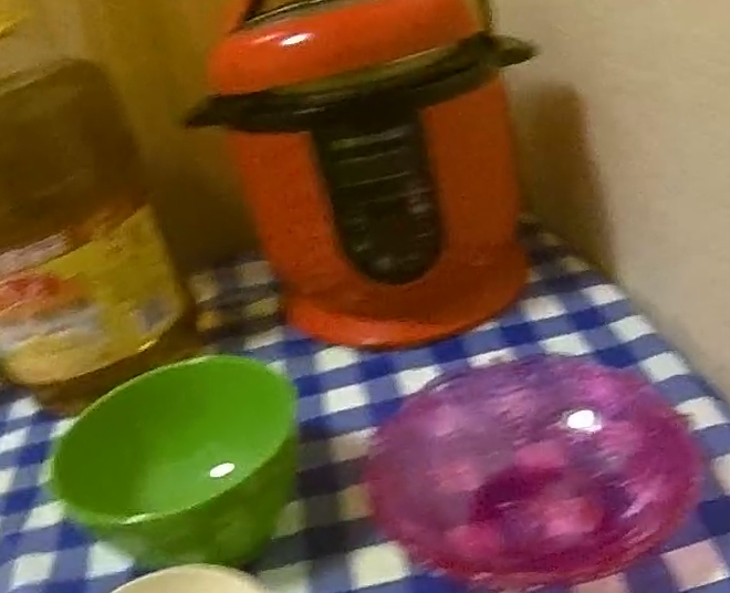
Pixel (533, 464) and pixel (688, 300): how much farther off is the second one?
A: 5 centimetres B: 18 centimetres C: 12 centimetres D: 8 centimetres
D
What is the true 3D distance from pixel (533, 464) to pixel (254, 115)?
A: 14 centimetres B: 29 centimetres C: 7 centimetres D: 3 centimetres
B
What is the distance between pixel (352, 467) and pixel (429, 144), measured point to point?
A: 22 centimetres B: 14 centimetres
A
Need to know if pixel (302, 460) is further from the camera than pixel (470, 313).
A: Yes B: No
B
